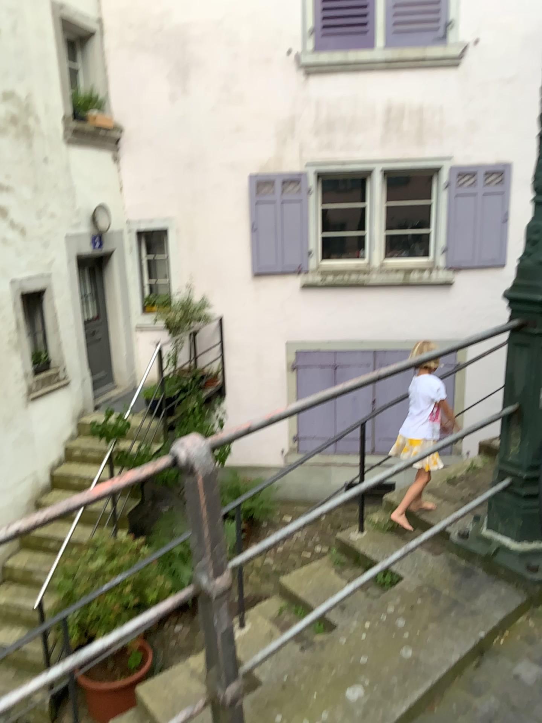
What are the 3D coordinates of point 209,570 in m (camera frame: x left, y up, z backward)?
(0.14, -0.47, -1.34)

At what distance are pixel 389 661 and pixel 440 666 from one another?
0.16 meters

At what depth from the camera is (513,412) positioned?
2.19 m

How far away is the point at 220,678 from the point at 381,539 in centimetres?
304

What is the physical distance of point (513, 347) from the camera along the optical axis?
84.0 inches

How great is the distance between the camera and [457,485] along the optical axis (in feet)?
15.1

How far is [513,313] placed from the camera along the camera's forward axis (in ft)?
6.92

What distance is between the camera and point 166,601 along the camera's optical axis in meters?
1.51

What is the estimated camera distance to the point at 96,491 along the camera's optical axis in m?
1.26

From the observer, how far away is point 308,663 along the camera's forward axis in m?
1.95

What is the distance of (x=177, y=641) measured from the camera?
3885 millimetres

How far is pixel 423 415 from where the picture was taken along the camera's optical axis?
4.14 metres

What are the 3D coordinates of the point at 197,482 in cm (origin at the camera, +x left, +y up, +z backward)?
(16, -26, -127)

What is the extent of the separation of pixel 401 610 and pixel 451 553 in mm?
387

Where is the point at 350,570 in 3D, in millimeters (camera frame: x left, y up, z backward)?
(-527, -1426, -4047)
